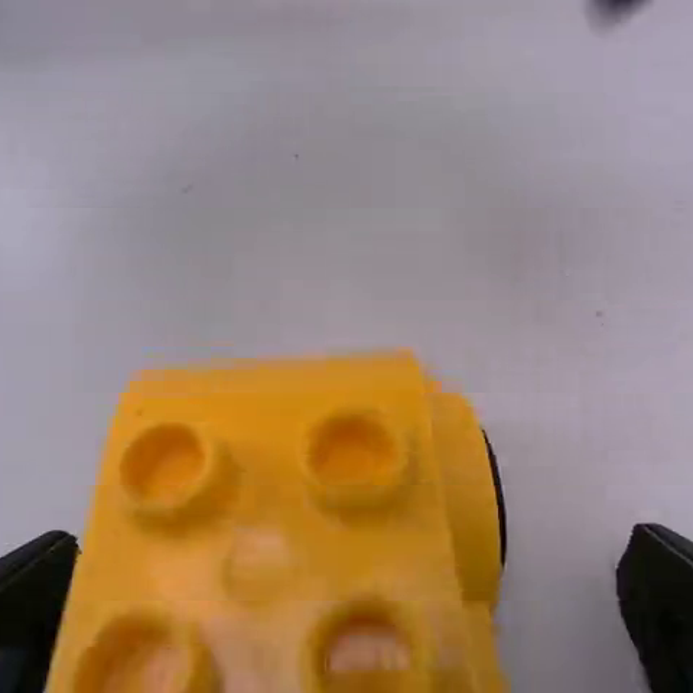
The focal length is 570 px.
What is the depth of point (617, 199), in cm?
16.6
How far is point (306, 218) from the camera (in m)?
0.17
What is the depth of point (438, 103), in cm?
20.6
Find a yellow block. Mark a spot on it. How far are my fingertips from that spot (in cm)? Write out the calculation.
Where the fingertips would meet: pixel (355, 560), depth ≈ 9.5 cm
Yellow block: pixel (293, 534), depth ≈ 6.1 cm
Forward = object depth - fingertip depth = 6.1 - 9.5 = -3.4 cm
Right of the fingertips ≈ -0.7 cm
Down from the fingertips ≈ -1.5 cm
Distance = √(forward² + right² + down²) = √((-3.4)² + (-0.7)² + (-1.5)²) = 3.8 cm
